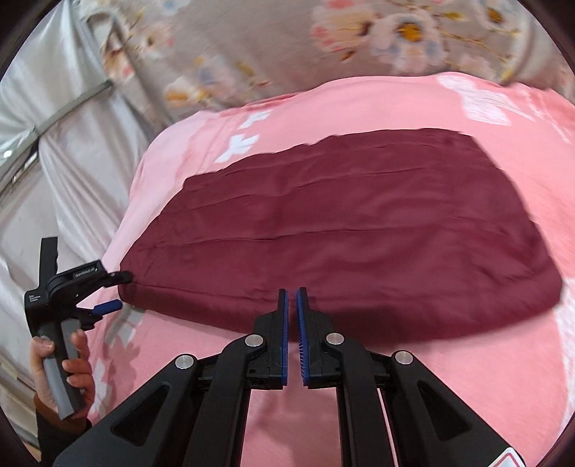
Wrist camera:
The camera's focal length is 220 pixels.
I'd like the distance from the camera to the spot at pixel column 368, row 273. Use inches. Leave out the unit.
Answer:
5.7
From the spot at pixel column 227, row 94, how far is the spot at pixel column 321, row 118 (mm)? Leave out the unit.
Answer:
377
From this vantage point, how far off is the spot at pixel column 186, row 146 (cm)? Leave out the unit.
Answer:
54.9
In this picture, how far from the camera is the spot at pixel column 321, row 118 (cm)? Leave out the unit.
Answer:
43.3
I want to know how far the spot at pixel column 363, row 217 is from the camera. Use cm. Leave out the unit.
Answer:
17.8
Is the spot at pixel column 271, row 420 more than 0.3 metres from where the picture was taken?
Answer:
no
